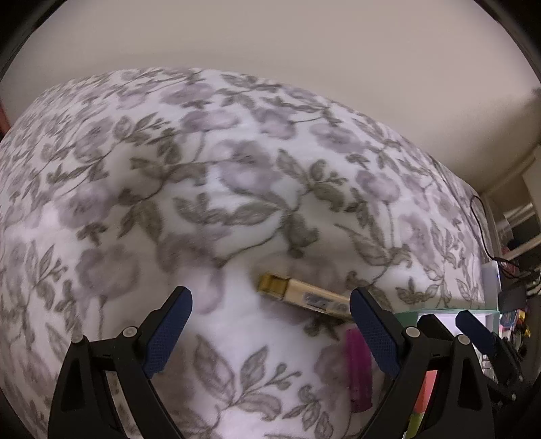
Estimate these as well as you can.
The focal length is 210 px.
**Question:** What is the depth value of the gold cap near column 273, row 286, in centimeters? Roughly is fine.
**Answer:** 13

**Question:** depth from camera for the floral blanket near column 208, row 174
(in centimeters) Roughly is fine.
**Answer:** 17

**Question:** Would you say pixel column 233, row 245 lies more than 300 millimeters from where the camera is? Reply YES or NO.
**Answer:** NO.

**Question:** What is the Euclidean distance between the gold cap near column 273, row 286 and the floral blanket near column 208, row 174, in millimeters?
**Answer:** 109

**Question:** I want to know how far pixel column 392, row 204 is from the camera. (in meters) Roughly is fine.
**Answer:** 0.21

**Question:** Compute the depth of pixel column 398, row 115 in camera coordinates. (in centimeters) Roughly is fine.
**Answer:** 28

